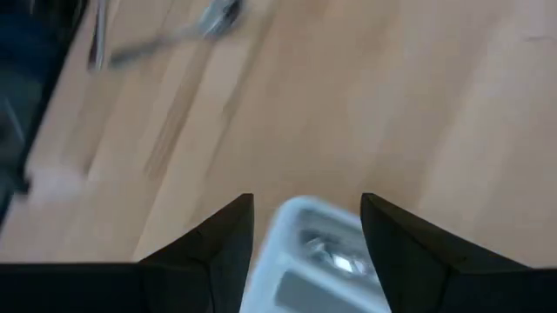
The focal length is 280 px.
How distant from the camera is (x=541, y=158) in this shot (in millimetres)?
217

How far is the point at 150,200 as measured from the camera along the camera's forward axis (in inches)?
11.69

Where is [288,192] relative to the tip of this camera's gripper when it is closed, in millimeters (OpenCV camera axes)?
(-1, 12, 153)

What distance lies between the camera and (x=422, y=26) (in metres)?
0.245

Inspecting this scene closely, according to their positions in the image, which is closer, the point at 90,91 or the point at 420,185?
the point at 420,185

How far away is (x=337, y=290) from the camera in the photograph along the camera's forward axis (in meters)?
0.222

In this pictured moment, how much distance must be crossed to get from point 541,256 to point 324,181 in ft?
0.566

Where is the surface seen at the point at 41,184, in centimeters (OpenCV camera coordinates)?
(-28.4, 3.0, 33.5)

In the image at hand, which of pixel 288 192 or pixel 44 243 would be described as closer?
pixel 288 192

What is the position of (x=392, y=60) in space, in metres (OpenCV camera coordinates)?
(0.102, -0.088, 0.249)

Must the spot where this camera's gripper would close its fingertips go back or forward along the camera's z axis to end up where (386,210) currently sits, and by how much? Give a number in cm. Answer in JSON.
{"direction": "back", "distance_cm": 1.9}

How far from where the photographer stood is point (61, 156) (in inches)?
13.01

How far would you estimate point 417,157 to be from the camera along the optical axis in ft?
0.780

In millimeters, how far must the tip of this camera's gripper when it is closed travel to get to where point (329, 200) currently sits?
149

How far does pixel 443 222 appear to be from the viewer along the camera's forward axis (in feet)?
0.752

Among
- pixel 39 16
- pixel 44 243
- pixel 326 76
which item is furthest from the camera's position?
pixel 44 243

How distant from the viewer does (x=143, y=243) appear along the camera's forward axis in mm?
295

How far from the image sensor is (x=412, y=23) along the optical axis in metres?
0.247

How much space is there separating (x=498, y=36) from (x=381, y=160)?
139 millimetres

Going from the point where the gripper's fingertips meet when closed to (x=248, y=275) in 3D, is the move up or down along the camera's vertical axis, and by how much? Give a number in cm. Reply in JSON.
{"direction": "down", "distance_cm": 8.9}

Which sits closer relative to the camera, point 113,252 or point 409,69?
point 409,69

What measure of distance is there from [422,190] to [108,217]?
0.318 meters

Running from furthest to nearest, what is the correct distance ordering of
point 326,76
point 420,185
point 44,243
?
1. point 44,243
2. point 326,76
3. point 420,185

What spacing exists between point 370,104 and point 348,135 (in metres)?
0.033

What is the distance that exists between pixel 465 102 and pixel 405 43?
7.2cm

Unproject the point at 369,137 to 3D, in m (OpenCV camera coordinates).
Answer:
(0.080, -0.019, 0.249)

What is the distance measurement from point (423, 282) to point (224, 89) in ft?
0.843
